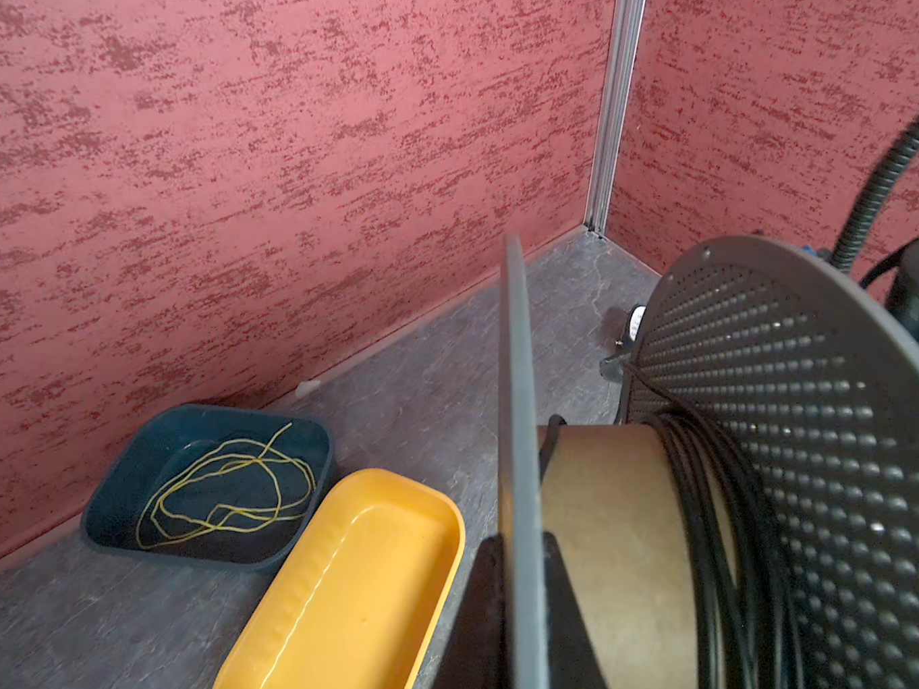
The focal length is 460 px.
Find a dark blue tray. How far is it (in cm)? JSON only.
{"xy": [118, 509], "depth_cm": 51.6}
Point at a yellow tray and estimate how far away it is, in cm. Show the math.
Position in the image: (364, 600)
Endpoints: (274, 580), (430, 640)
Size in the image = √((430 - 274)² + (640 - 580)²) = 167 px
Physical size ≈ 16.7 cm
Distance from the camera = focal length · physical size / size in the image = 460 · 16.7 / 167 = 46.0 cm
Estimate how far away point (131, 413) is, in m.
0.540
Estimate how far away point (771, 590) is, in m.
0.098
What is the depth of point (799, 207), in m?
0.652
